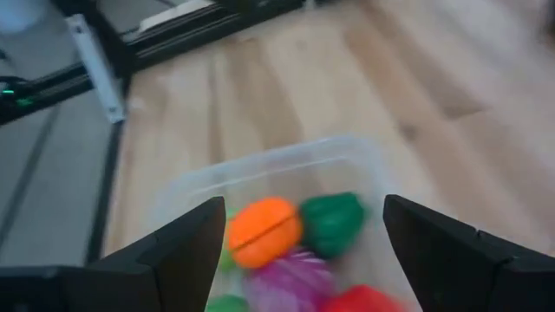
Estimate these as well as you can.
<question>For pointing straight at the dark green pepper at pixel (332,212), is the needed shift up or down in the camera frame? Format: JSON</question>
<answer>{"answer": "down"}</answer>
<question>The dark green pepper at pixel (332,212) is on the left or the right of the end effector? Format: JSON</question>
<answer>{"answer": "right"}</answer>
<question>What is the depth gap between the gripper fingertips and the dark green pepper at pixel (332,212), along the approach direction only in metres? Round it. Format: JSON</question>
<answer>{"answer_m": 0.07}</answer>
